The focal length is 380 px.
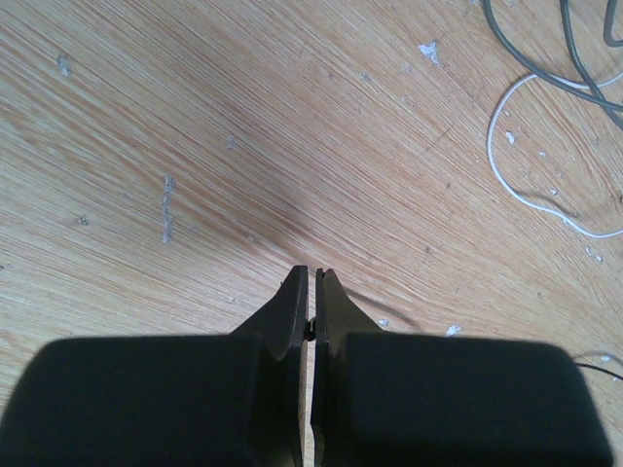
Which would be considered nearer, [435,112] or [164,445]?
[164,445]

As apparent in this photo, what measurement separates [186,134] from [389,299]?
0.412 ft

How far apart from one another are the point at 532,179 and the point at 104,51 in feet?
0.69

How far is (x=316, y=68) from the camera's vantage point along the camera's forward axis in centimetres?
14.6

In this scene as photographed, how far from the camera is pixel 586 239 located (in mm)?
245

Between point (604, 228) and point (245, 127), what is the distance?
244mm

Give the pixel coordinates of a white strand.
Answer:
(490, 145)

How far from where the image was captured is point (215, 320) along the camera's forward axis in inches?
6.44

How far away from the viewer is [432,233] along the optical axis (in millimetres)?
194

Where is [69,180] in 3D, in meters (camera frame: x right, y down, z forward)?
(-0.082, -0.018, 0.127)

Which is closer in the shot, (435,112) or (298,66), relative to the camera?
(298,66)

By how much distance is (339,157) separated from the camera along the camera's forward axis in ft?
0.53

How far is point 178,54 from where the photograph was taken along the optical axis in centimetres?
12.7

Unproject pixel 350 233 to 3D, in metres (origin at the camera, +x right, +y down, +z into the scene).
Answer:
(0.018, 0.000, 0.176)

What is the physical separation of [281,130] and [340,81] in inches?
1.21

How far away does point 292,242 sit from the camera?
16.6cm

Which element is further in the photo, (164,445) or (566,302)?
(566,302)

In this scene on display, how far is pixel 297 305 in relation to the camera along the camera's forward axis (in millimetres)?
101
